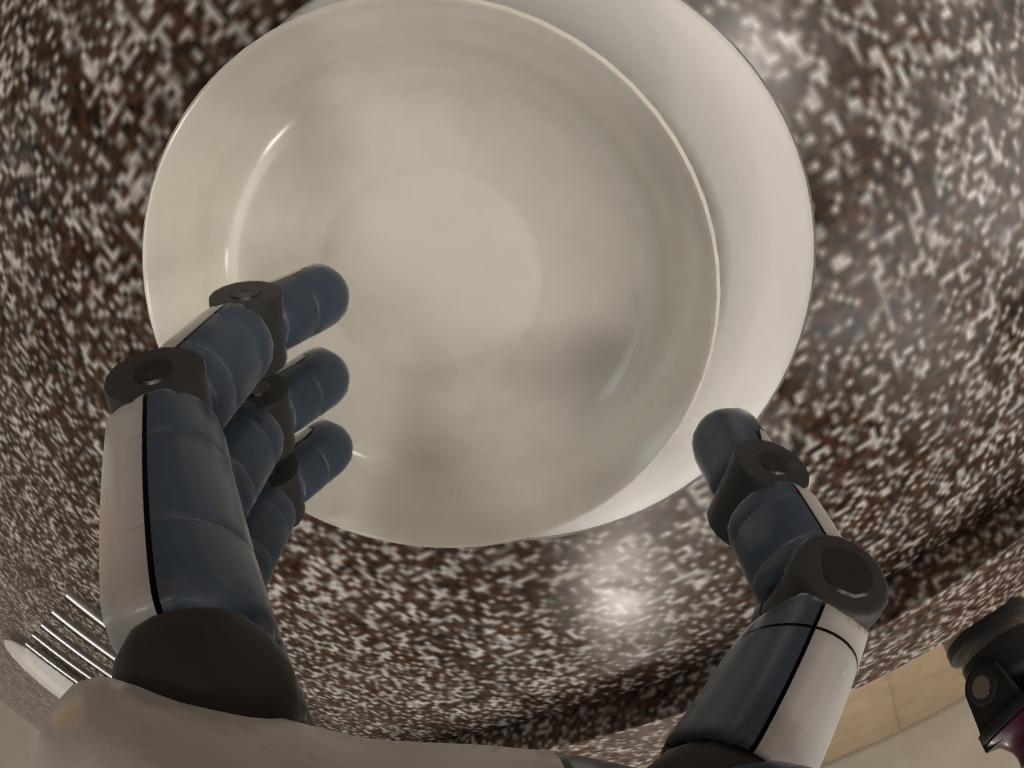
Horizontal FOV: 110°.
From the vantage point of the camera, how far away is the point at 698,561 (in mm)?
292

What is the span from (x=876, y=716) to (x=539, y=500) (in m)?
3.848

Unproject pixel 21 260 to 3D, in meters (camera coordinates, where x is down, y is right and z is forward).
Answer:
(-0.073, -0.290, 0.214)

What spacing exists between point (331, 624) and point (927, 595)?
1.408 feet

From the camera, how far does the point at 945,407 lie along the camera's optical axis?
229mm

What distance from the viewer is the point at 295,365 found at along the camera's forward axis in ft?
0.402

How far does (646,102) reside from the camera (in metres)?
0.124

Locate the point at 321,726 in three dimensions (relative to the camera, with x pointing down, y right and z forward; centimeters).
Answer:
(37.1, -20.6, 46.8)

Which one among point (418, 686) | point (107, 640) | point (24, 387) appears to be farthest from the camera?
point (107, 640)

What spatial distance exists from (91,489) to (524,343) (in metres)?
0.344

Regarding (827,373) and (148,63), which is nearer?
(148,63)

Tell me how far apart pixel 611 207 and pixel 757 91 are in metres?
0.069

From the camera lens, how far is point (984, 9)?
12.6 centimetres

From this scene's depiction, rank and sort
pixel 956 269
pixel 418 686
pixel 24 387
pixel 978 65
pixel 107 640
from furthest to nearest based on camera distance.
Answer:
1. pixel 107 640
2. pixel 418 686
3. pixel 24 387
4. pixel 956 269
5. pixel 978 65

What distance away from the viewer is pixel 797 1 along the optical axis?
0.145 meters

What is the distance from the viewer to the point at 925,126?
161 millimetres

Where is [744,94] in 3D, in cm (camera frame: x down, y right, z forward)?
(-10.0, 8.1, 15.3)

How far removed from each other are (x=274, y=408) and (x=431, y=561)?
219 millimetres

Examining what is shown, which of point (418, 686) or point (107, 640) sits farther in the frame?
point (107, 640)

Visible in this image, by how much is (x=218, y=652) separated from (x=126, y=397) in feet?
0.150

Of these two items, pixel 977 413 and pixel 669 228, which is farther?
pixel 977 413

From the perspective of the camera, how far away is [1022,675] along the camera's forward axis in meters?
0.367

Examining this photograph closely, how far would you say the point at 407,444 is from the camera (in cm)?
23.1
